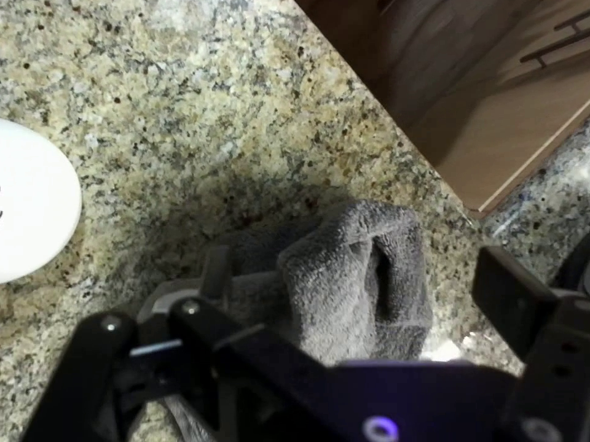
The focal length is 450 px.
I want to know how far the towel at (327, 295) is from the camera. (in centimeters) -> Its depth is about 29.0 centimeters.
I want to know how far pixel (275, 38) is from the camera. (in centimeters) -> Its depth is about 39.3 centimeters.
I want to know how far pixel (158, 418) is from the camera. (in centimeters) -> Its depth is about 39.6 centimeters.
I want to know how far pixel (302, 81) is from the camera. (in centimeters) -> Its depth is about 40.1 centimeters.
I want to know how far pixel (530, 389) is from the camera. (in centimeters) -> Its depth is about 8.1 centimeters.
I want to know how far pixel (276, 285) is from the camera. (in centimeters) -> Its depth is about 30.7 centimeters.
